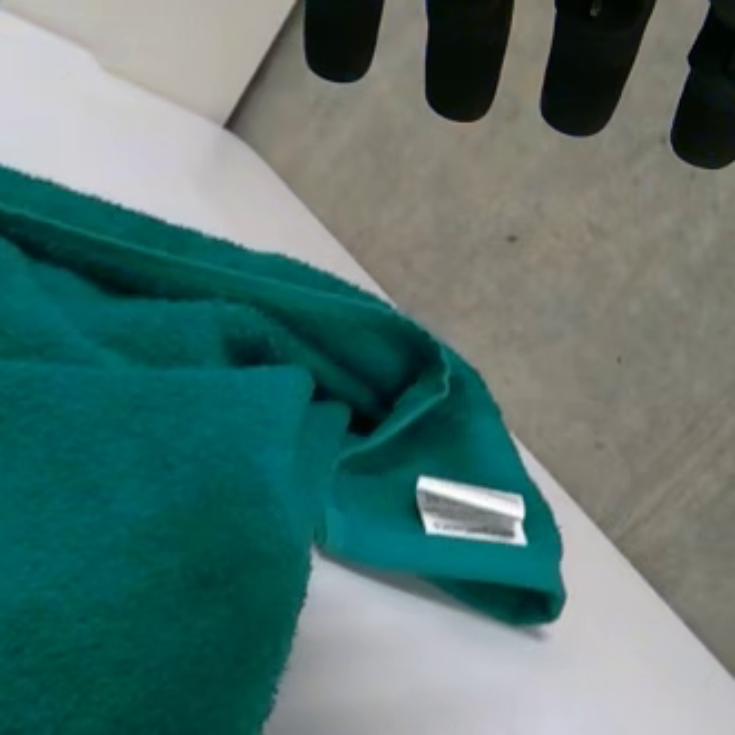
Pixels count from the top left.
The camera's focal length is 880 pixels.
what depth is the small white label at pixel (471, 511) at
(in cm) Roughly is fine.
36 cm.
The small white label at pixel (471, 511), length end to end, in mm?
44 mm.
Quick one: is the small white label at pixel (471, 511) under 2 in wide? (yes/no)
Yes.
